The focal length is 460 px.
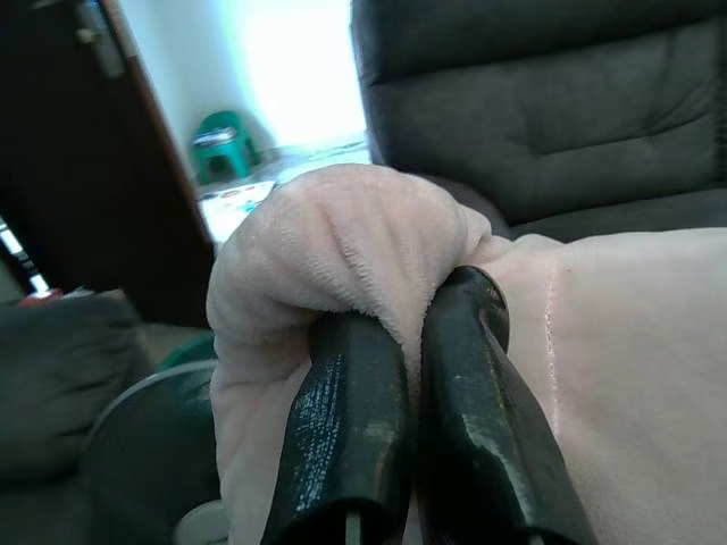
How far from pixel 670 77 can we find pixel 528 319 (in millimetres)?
1031

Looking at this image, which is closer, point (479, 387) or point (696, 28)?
point (479, 387)

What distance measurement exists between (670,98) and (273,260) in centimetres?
106.7

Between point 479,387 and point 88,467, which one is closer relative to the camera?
point 479,387

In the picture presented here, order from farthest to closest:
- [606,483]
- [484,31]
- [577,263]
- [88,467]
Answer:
[484,31]
[88,467]
[577,263]
[606,483]

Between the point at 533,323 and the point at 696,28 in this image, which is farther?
the point at 696,28

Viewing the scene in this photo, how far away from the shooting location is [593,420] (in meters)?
0.092

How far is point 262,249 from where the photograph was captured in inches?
3.21

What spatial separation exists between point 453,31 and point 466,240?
88.7cm

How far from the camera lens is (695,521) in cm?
8.0

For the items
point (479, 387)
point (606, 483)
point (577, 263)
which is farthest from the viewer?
point (577, 263)

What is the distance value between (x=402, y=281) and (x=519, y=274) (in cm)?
5.0

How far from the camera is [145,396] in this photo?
519 millimetres

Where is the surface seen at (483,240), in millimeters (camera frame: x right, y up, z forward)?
(31, 8, 124)

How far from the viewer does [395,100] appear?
91.1 centimetres

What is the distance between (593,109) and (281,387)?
0.958m

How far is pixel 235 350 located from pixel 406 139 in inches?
33.56

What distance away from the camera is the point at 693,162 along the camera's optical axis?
909 mm

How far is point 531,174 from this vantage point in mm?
897

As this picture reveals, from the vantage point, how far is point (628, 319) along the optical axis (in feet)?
0.333

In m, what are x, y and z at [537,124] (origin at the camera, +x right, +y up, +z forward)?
(0.331, 0.279, 0.888)

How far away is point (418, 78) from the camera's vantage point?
904mm

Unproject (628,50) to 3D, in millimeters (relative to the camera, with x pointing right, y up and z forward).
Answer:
(507, 422, 886)
